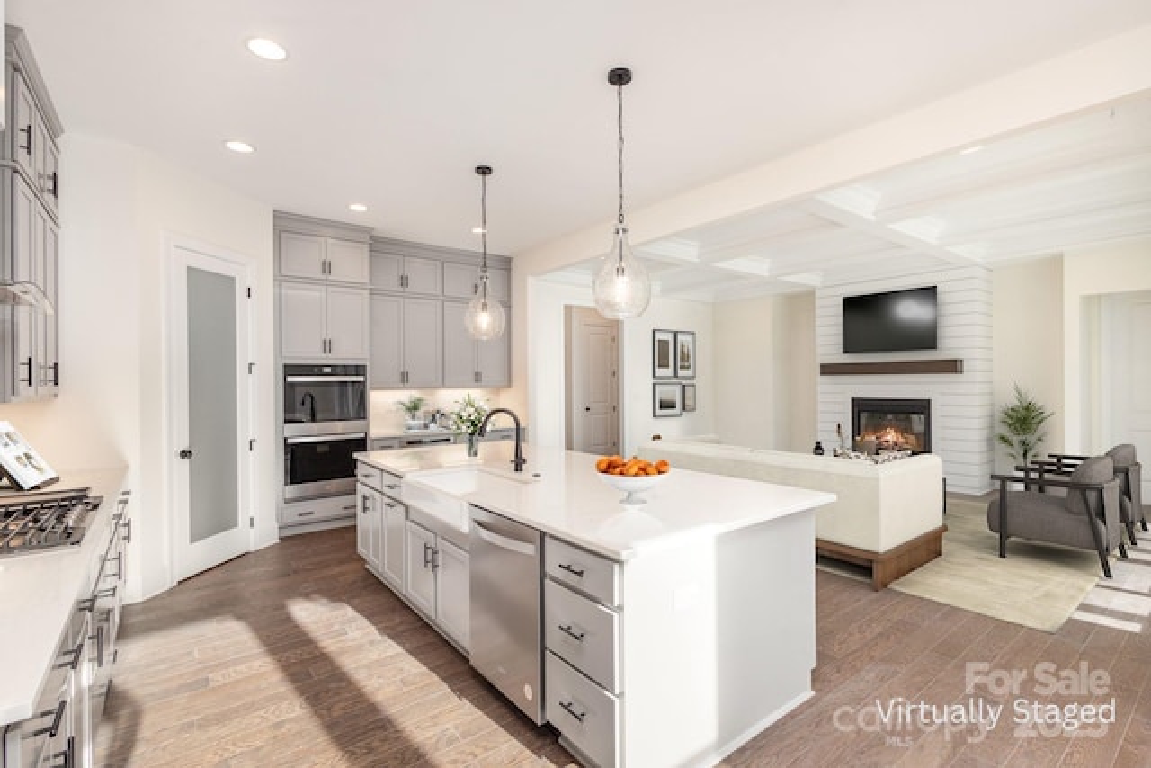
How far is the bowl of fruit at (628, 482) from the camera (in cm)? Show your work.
Edge pixels: (595, 465), (670, 471)
True size ≈ 29.9 cm
Apparent size = sqrt((670 - 595)^2 + (471 - 465)^2) = 75 px
Focal length ≈ 540 px
Depth = focal length * true size / apparent size = 540 * 29.9 / 75 = 215.3 cm
